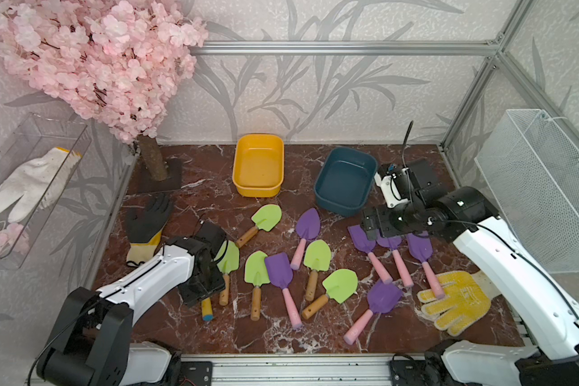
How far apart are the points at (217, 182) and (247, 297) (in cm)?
40.7
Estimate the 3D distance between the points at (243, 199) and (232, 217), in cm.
7.5
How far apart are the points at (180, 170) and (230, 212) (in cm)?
25.8
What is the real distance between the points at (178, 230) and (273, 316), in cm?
38.3
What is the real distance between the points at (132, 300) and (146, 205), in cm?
63.2
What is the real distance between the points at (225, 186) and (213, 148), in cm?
18.7
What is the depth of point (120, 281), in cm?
49.8
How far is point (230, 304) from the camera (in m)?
0.86
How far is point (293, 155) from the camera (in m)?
1.20
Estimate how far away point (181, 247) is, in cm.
61.9
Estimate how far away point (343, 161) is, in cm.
115.8
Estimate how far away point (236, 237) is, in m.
0.99
